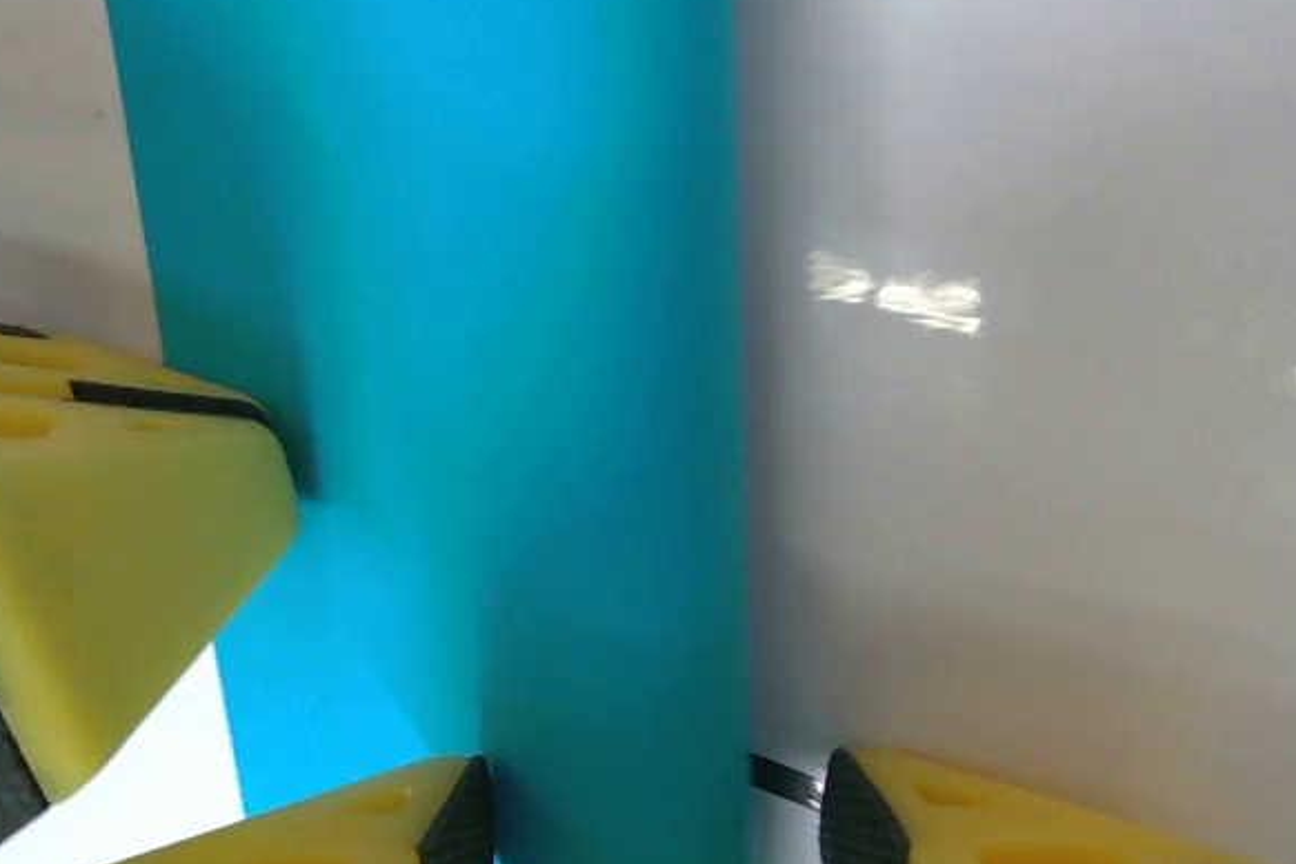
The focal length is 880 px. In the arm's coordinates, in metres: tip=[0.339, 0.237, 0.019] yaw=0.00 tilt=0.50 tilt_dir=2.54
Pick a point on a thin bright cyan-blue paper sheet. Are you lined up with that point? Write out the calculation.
Thin bright cyan-blue paper sheet: at (436, 163)
Spot straight below the gripper: (664, 793)
Error right in the image ≈ -0.024 m
Error up in the image ≈ 0.066 m
Image right, in the arm's axes = (cos(yaw), sin(yaw)) = (cos(0.00), sin(0.00)) = (1.000, 0.000)
Image up, in the arm's axes = (-sin(yaw), cos(yaw)) = (0.000, 1.000)
Move = error right · image right + error up · image up = -0.024 · (1.000, 0.000) + 0.066 · (0.000, 1.000) = (-0.024, 0.066) m
New position = tip + move = (0.339, 0.237) + (-0.024, 0.066) = (0.315, 0.303) m
Length of the move = √((-0.024)² + 0.066²) = 0.070 m
Lined up (within 0.02 m)? 0.070 ≥ 0.02, so no
